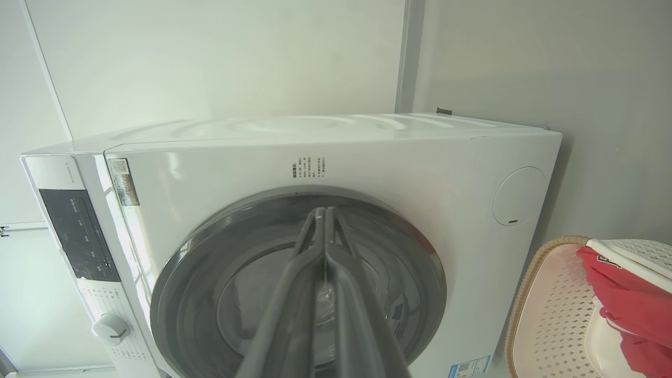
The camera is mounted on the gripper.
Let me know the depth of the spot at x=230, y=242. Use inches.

I'd say 15 in.

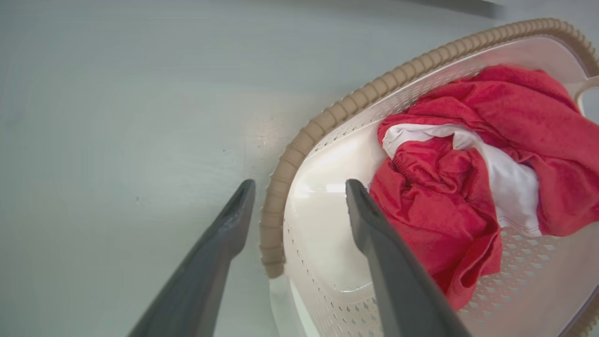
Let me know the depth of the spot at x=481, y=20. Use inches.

I'd say 14 in.

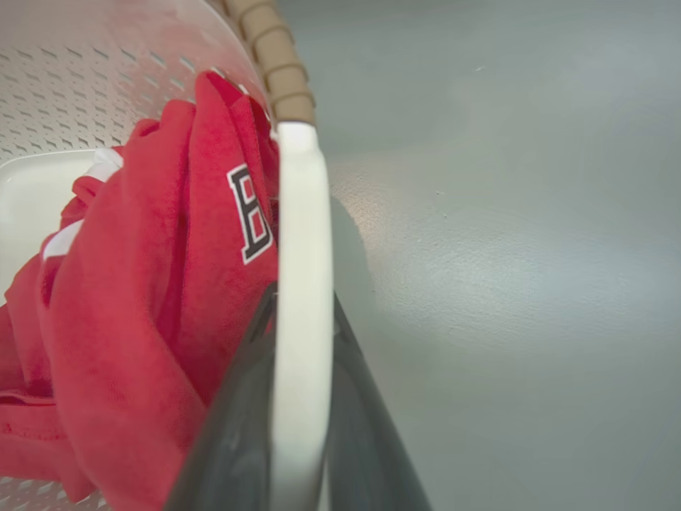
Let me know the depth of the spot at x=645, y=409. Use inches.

I'd say 7 in.

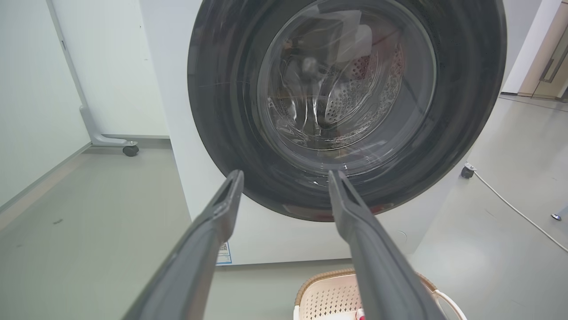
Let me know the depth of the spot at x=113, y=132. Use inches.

I'd say 40 in.

